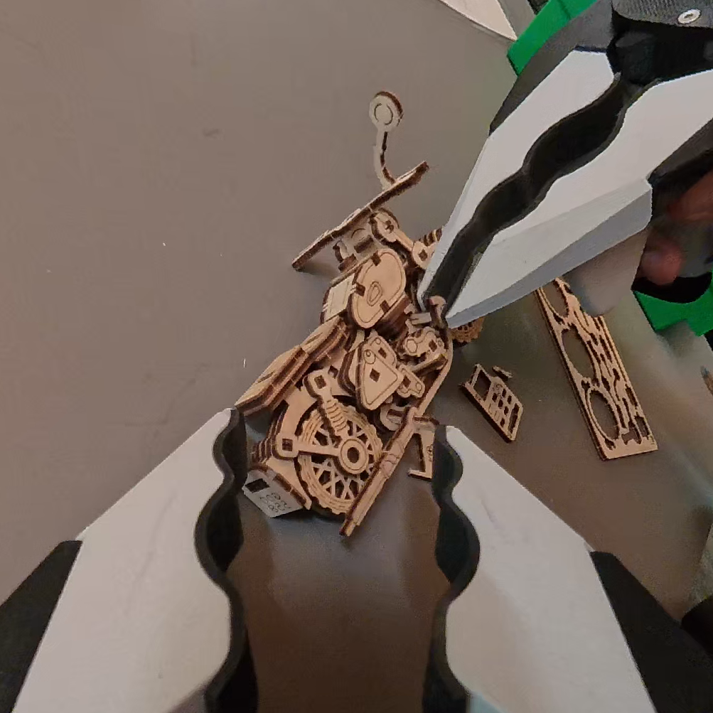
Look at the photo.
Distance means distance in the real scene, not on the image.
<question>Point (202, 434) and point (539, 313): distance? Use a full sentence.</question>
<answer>Taking depth into account, point (202, 434) and point (539, 313) are 10.9 inches apart.</answer>
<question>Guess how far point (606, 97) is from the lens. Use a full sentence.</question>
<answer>Along the camera's viewing axis, point (606, 97) is 7.9 inches out.</answer>
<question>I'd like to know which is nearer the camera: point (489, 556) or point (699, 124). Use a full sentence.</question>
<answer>Weighing point (489, 556) against point (699, 124) for camera distance, the nearer is point (489, 556).</answer>
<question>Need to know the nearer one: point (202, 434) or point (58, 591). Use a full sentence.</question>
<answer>Between point (202, 434) and point (58, 591), the one more in the foreground is point (58, 591).</answer>
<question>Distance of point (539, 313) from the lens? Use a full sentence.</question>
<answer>The camera is separated from point (539, 313) by 14.1 inches.</answer>
